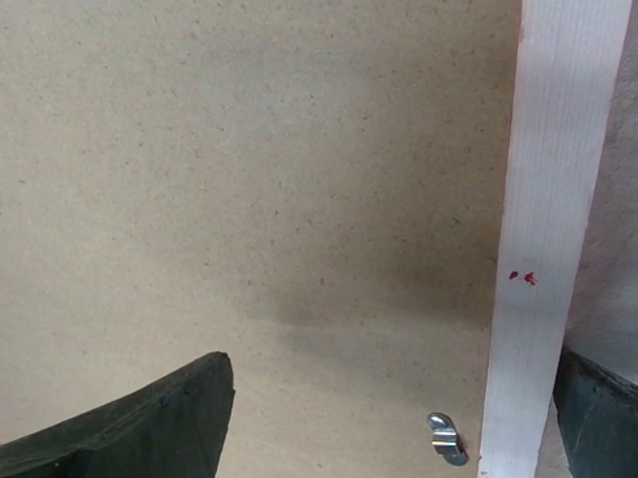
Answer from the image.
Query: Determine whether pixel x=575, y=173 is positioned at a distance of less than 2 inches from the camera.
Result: no
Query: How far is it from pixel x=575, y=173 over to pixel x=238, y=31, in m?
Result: 0.077 meters
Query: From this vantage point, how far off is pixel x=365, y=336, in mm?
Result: 166 millimeters
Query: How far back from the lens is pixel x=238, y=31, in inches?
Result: 5.1 inches
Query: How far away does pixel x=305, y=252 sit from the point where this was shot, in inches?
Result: 6.2 inches
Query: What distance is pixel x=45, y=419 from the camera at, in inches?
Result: 11.5 inches
